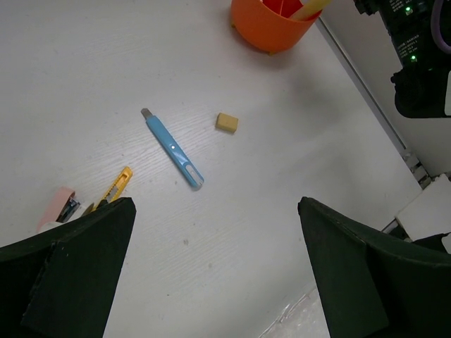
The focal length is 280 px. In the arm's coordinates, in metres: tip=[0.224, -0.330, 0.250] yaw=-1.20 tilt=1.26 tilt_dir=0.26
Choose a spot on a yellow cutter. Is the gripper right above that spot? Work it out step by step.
Yellow cutter: pixel (115, 184)
Where the gripper would land: (164, 245)
Gap right in the picture ≈ -0.069 m
Gap up in the picture ≈ 0.074 m
Picture right, in the arm's axes = (cos(yaw), sin(yaw)) = (cos(-1.20), sin(-1.20)) = (0.362, -0.932)
Picture up, in the arm's axes = (-sin(yaw), cos(yaw)) = (0.932, 0.362)
Move = gap right * picture right + gap up * picture up = -0.069 * (0.362, -0.932) + 0.074 * (0.932, 0.362) = (0.044, 0.091) m
Goal = tip + move = (0.224, -0.330) + (0.044, 0.091) = (0.268, -0.239) m
Distance to move = sqrt(0.044^2 + 0.091^2) = 0.101 m
Lined up (within 0.02 m)? 0.101 >= 0.02, so no
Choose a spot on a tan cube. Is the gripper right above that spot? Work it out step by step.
Tan cube: pixel (225, 122)
Where the gripper would land: (164, 245)
Gap right in the picture ≈ 0.079 m
Gap up in the picture ≈ 0.187 m
Picture right, in the arm's axes = (cos(yaw), sin(yaw)) = (cos(-1.20), sin(-1.20)) = (0.362, -0.932)
Picture up, in the arm's axes = (-sin(yaw), cos(yaw)) = (0.932, 0.362)
Move = gap right * picture right + gap up * picture up = 0.079 * (0.362, -0.932) + 0.187 * (0.932, 0.362) = (0.203, -0.006) m
Goal = tip + move = (0.224, -0.330) + (0.203, -0.006) = (0.427, -0.336) m
Distance to move = sqrt(0.203^2 + (-0.006)^2) = 0.203 m
Lined up (within 0.02 m)? 0.203 >= 0.02, so no
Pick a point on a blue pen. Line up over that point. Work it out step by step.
Blue pen: pixel (172, 150)
Where the gripper would land: (164, 245)
Gap right in the picture ≈ 0.000 m
Gap up in the picture ≈ 0.131 m
Picture right, in the arm's axes = (cos(yaw), sin(yaw)) = (cos(-1.20), sin(-1.20)) = (0.362, -0.932)
Picture up, in the arm's axes = (-sin(yaw), cos(yaw)) = (0.932, 0.362)
Move = gap right * picture right + gap up * picture up = 0.000 * (0.362, -0.932) + 0.131 * (0.932, 0.362) = (0.122, 0.047) m
Goal = tip + move = (0.224, -0.330) + (0.122, 0.047) = (0.346, -0.283) m
Distance to move = sqrt(0.122^2 + 0.047^2) = 0.131 m
Lined up already (within 0.02 m)? 0.131 >= 0.02, so no
